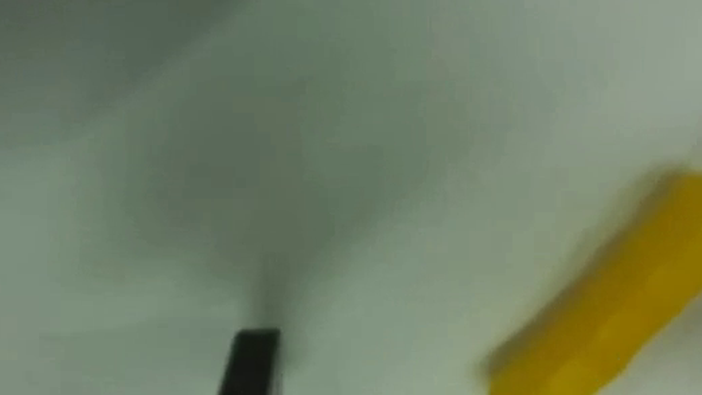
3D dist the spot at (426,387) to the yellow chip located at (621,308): 1.5 inches
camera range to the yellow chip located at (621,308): 6.5 inches
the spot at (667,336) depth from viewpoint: 6.9 inches
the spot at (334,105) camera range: 6.2 inches
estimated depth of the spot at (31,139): 6.2 inches
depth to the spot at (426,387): 7.0 inches
